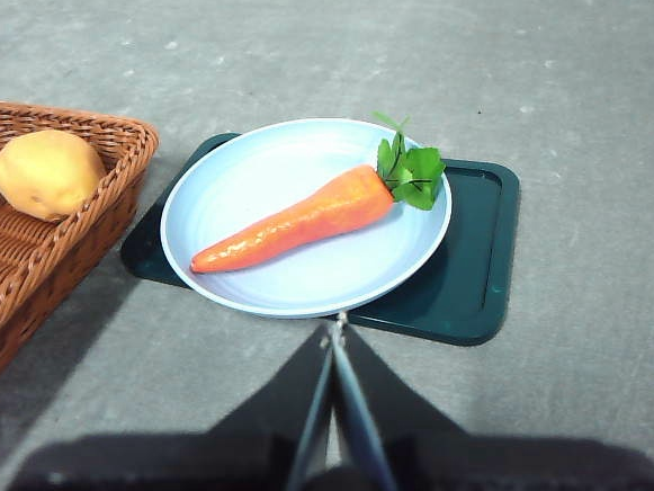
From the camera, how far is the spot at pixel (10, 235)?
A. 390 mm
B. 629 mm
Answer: A
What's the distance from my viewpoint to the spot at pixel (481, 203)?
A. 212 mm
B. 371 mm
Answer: B
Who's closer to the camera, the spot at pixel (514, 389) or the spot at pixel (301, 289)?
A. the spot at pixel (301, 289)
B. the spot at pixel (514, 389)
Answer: B
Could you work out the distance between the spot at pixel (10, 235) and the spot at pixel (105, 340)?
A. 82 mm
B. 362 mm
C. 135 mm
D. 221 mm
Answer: C
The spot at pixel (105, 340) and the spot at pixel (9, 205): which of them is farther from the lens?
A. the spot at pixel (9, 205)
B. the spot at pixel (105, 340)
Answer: A
